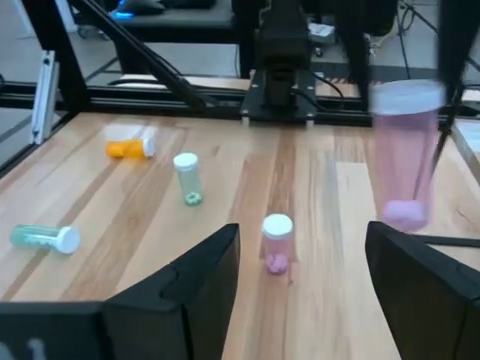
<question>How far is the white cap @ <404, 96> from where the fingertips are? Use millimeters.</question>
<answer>61 millimetres</answer>
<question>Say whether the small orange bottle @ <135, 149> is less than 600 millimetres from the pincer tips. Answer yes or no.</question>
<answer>yes</answer>
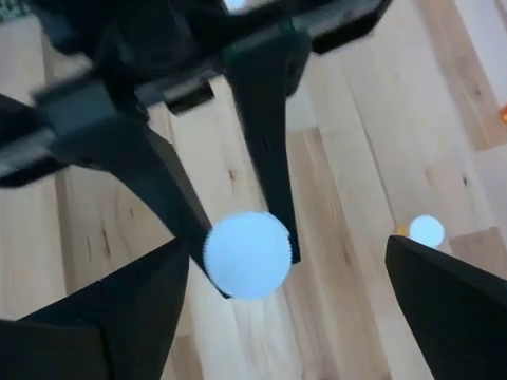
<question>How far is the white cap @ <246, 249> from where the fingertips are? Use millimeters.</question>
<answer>14 millimetres</answer>
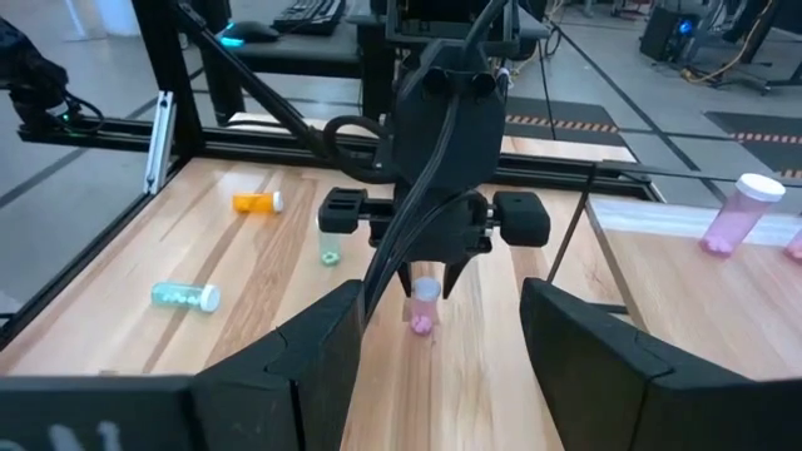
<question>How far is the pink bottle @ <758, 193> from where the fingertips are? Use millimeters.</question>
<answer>288 millimetres</answer>
